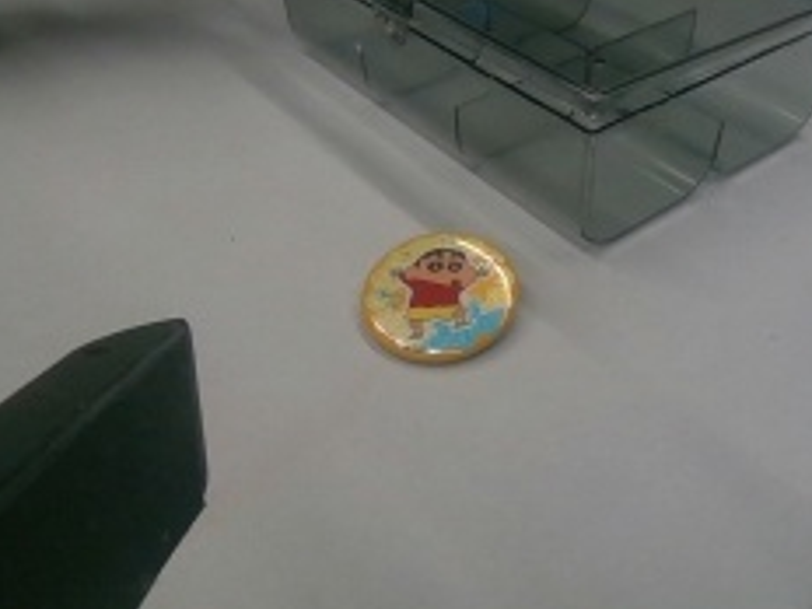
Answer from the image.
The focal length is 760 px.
[request] Do you know how wide the round yellow glittery badge is?
Options: 4.2 cm | 2.6 cm
[reply] 4.2 cm
[request] Next, the distance between the box @ (509,61) and the round yellow glittery badge @ (439,292).
Options: 19.0 cm | 7.0 cm | 11.6 cm | 4.3 cm
[reply] 7.0 cm
[request] the depth at the box?
Options: 21.9 cm | 40.5 cm | 74.9 cm
[reply] 21.9 cm
